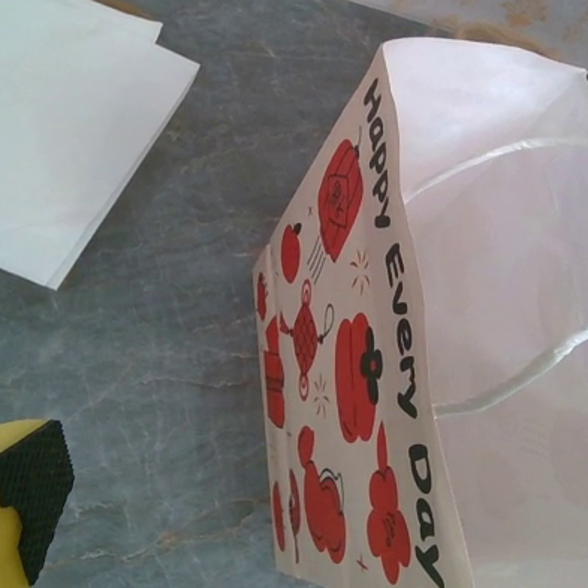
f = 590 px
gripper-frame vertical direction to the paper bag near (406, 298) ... down
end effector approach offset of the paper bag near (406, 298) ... 4.2 inches
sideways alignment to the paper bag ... right by 0.7 inches
